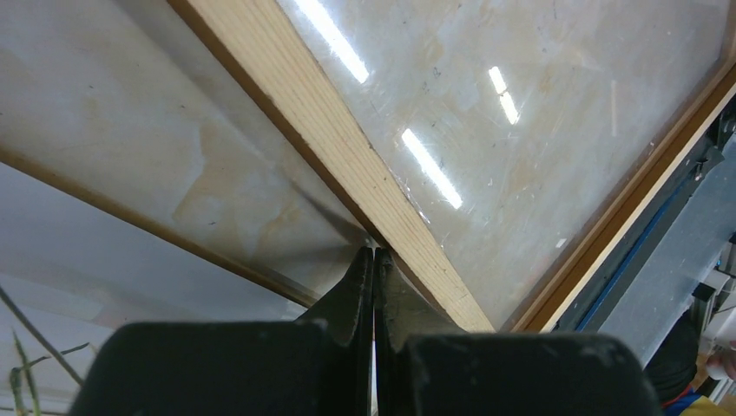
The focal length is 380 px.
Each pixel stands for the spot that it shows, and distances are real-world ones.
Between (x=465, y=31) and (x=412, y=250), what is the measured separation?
0.084m

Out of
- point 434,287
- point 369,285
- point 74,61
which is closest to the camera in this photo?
point 74,61

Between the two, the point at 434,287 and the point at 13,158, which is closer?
the point at 13,158

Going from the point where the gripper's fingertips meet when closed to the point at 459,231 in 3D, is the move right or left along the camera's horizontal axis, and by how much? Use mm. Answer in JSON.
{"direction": "right", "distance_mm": 42}

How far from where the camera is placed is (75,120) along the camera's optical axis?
0.080 meters

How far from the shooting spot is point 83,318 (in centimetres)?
9.4

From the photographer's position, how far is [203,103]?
0.093 meters

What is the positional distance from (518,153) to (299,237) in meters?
0.123

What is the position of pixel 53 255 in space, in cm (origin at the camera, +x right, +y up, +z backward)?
(-7.4, -1.1, -8.5)

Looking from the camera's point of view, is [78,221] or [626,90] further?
[626,90]

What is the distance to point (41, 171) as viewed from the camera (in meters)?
0.080

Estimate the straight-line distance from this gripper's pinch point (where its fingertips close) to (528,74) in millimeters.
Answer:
108

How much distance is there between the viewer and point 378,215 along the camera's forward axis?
0.129m

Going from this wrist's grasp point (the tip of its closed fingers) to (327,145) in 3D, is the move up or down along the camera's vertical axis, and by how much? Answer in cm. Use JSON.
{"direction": "up", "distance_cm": 3.7}

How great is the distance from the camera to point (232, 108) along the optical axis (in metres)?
0.098

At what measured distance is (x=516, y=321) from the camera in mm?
267

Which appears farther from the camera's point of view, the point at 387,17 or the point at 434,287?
the point at 434,287

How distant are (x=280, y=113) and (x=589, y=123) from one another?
0.650ft

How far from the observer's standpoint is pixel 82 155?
0.083m

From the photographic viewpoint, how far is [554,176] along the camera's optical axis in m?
0.221

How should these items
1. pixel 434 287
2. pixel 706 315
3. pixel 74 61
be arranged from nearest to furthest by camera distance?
pixel 74 61 < pixel 434 287 < pixel 706 315

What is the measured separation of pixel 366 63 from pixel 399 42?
1.4cm

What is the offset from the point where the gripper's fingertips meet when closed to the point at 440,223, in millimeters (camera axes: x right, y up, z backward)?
(31, 12, -24)

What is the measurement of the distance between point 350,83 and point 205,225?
6.1cm

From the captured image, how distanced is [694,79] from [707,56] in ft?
0.059

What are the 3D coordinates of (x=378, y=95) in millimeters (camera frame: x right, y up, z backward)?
(1, 38, -126)

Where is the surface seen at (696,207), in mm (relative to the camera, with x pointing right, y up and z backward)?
(384, 1, -442)
